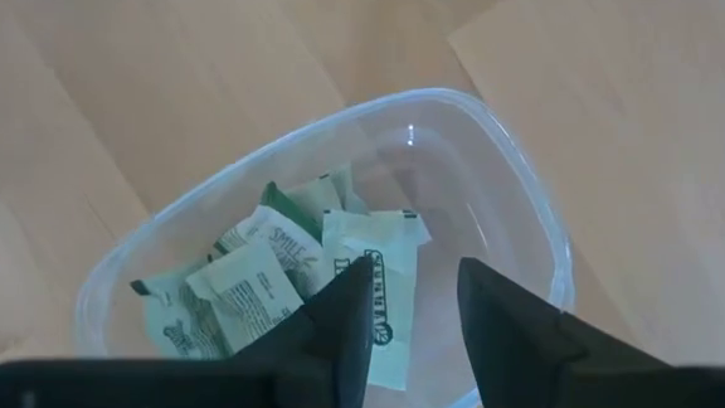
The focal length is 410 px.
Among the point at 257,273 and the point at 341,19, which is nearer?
the point at 257,273

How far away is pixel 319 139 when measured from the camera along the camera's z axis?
0.167 m

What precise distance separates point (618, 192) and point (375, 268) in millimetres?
108

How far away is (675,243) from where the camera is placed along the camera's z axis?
0.543ft

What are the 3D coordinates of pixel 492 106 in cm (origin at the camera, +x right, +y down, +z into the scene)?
(5.3, -4.0, 16.6)

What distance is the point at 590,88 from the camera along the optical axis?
0.164m

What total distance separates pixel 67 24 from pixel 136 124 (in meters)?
0.048

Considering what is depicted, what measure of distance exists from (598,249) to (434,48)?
108 millimetres

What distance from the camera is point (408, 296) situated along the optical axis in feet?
0.465

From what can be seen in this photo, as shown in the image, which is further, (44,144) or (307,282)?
(44,144)

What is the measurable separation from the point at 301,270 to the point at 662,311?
0.152 m

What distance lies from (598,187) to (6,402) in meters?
0.184

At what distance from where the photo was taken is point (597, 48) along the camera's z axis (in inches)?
6.42

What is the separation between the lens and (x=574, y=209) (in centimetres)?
16.6

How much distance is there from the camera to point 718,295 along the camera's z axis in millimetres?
165

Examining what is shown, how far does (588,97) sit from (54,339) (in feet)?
0.806

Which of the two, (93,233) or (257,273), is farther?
(93,233)

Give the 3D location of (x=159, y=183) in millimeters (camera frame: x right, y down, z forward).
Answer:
(-84, -9, 172)

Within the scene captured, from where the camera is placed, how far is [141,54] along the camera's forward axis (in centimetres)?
17.0

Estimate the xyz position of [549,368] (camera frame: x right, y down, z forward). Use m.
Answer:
(0.026, 0.023, 0.056)

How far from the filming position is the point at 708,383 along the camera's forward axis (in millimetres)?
33
